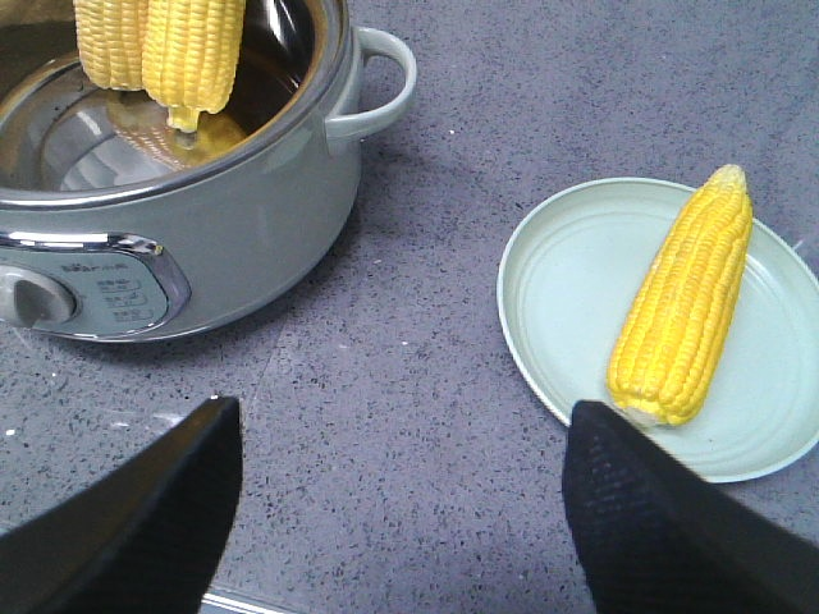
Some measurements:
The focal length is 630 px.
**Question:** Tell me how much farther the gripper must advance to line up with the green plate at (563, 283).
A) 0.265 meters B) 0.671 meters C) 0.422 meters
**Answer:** A

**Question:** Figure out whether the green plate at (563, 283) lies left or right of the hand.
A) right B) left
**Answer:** A

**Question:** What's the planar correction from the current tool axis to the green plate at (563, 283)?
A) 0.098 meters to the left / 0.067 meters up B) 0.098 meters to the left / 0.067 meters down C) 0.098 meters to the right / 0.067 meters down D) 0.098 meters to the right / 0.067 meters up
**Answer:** C

